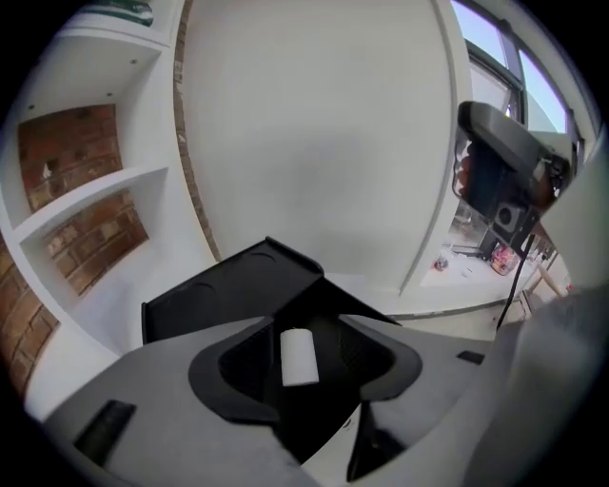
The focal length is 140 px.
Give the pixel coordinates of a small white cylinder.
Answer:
(299, 358)

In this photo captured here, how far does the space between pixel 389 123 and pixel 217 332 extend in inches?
24.93

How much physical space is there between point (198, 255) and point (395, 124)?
2.333ft

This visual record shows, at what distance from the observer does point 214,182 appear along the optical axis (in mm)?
540

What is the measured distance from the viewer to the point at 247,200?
1.854 ft

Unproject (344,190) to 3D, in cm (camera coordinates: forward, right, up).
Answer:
(49.0, 14.3, 19.0)

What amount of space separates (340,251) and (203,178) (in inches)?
27.76

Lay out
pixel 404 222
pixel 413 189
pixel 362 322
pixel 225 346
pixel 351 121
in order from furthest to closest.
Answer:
pixel 404 222, pixel 413 189, pixel 351 121, pixel 362 322, pixel 225 346

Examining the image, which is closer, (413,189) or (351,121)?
(351,121)

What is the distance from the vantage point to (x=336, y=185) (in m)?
0.49

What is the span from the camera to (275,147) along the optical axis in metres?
0.45

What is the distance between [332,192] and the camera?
0.50 m

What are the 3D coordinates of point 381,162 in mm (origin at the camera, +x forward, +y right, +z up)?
(426, 263, 282)

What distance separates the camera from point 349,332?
3.25 inches

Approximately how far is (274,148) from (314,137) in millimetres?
145

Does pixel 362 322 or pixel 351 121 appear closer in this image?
pixel 362 322

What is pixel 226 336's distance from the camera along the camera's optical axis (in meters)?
0.07

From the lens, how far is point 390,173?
1.429 ft
